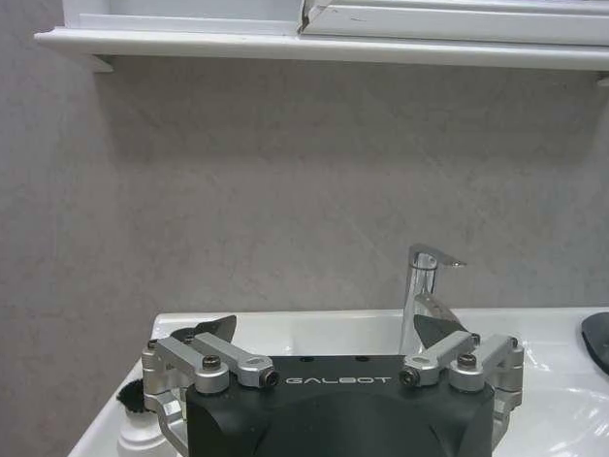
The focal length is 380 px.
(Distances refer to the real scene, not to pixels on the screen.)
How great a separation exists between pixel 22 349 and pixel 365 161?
0.619 meters

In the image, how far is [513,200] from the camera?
23.66 inches

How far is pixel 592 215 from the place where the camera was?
24.00 inches

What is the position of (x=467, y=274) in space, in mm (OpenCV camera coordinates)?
(270, 75, 626)

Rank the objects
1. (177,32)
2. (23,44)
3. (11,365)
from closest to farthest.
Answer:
(177,32)
(23,44)
(11,365)

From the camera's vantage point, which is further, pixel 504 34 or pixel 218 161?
pixel 218 161

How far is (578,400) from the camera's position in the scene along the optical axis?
53.0cm

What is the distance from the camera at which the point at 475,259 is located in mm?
621

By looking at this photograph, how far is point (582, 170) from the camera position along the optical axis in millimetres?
592

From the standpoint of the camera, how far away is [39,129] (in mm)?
538

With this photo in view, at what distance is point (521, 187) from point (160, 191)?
0.555m

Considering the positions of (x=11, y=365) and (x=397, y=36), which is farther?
(x=11, y=365)

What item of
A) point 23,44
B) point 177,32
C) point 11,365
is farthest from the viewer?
point 11,365

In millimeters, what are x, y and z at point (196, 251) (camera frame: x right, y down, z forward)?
(-165, 36, 584)

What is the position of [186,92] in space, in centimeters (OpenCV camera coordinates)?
(-16.5, -19.0, 53.6)

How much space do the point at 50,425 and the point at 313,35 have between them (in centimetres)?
73.3

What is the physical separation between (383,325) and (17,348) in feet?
1.927

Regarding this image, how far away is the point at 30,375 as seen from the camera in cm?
61.3

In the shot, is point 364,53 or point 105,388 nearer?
point 364,53

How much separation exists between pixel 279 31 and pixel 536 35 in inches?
11.59

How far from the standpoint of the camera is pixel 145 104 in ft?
1.762

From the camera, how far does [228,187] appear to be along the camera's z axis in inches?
22.29

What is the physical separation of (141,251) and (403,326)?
41.1 cm
